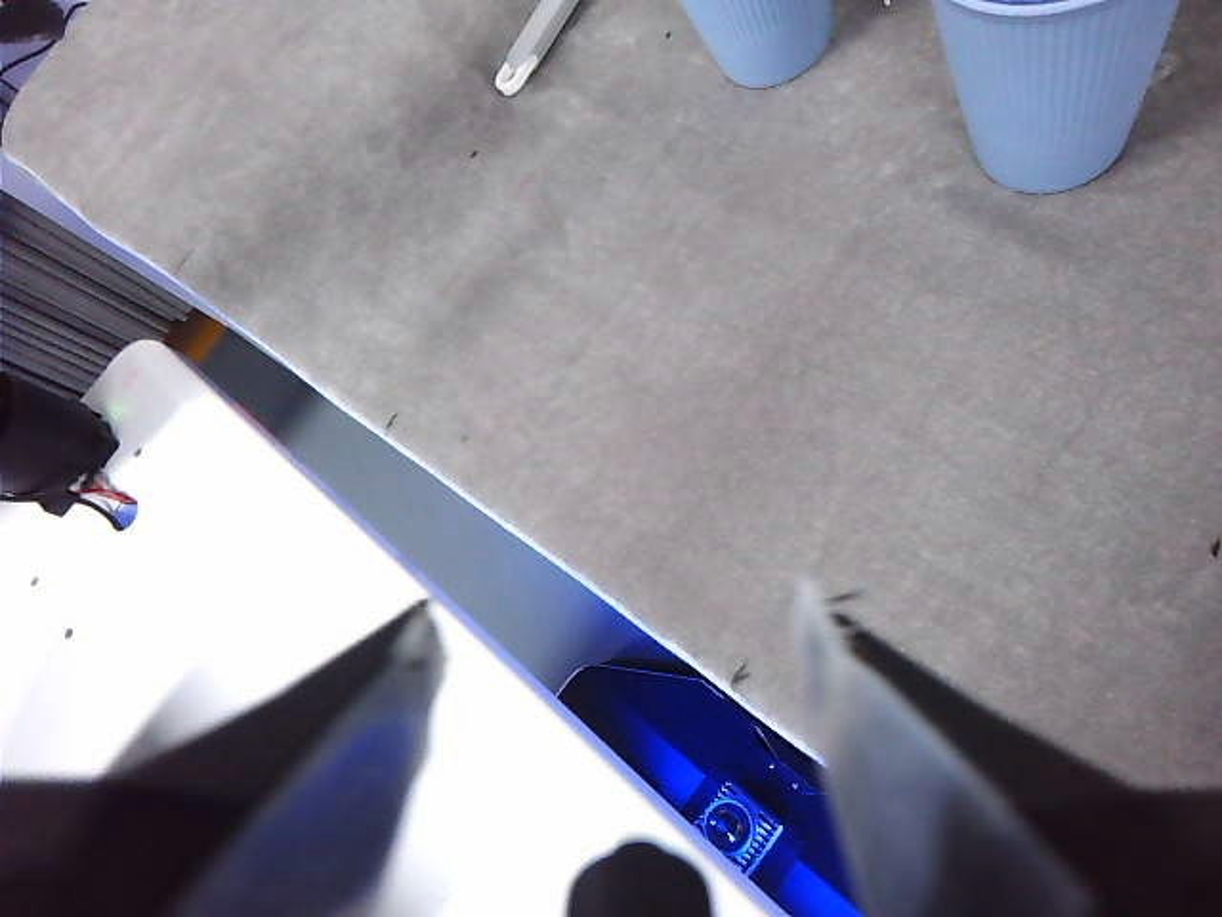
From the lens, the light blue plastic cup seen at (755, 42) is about 15.1in away.
